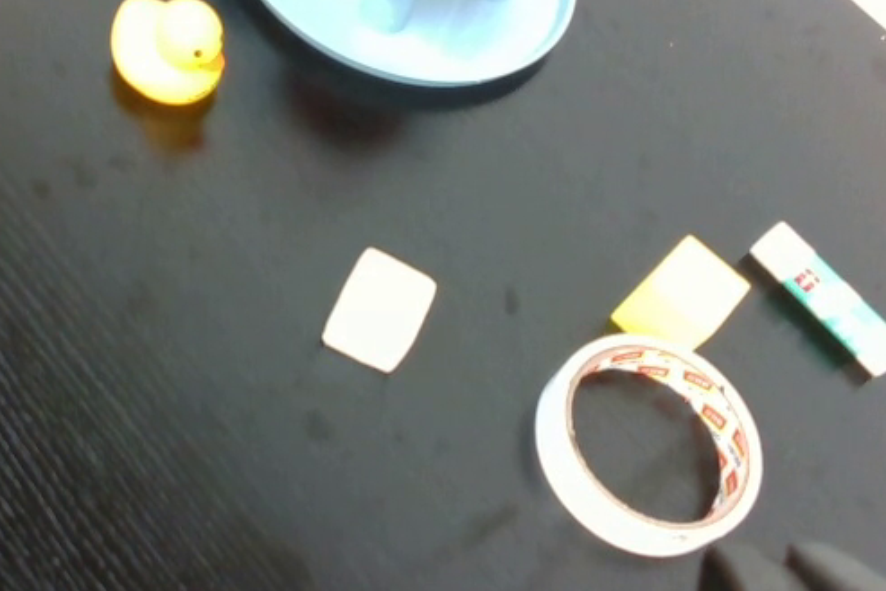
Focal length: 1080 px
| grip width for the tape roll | 9.6 cm |
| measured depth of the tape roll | 49.8 cm |
